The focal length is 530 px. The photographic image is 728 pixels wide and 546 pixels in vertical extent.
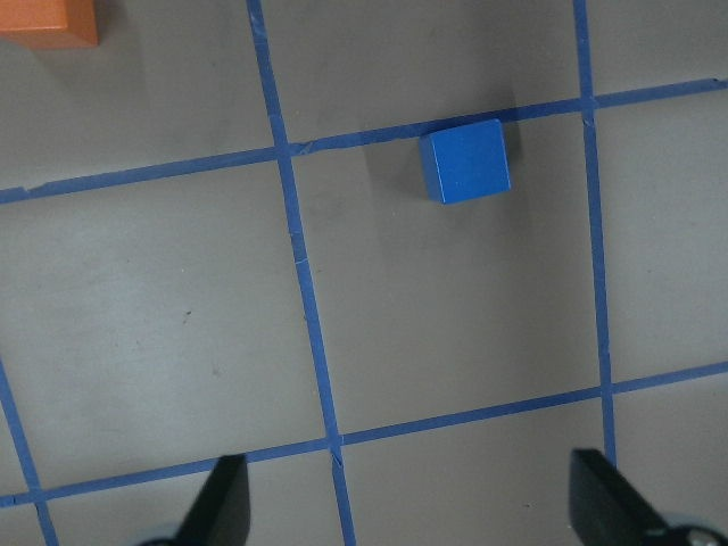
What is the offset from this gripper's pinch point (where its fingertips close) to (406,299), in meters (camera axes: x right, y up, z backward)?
(0.021, 0.036, -0.267)

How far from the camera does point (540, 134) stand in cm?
41.1

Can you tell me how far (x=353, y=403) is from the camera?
1.445ft

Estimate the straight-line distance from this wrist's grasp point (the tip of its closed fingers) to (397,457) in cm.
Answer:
31.0

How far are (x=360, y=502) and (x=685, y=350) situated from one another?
31.1 cm

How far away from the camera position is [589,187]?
0.423 metres

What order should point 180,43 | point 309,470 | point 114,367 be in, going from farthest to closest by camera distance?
point 309,470, point 114,367, point 180,43

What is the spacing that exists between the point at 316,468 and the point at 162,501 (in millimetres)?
132

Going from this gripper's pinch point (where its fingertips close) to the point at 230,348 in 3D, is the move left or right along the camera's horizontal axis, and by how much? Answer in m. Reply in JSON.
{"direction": "left", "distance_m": 0.120}

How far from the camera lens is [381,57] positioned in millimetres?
391

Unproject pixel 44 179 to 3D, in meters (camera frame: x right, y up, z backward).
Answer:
(-0.236, 0.069, -0.387)

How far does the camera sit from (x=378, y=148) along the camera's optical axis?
1.322 ft

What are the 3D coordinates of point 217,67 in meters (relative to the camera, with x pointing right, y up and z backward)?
(-0.107, 0.149, -0.382)

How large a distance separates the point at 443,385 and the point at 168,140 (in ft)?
0.949

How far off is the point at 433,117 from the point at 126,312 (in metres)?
0.280

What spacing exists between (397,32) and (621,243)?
246 mm

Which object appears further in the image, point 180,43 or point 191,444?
point 191,444

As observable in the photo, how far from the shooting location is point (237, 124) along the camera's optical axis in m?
0.391

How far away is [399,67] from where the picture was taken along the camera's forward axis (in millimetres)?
393

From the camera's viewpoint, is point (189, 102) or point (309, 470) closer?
point (189, 102)

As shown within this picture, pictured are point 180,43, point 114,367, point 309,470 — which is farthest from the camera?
point 309,470

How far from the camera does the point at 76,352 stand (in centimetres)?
41.3

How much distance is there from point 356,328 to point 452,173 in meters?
0.147

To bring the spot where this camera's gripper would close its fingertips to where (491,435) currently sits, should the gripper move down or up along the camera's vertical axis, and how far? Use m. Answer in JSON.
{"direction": "down", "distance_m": 0.082}

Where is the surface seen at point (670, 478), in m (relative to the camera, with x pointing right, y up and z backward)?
(0.278, -0.187, -0.481)

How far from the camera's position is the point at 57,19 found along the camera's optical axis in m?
0.323
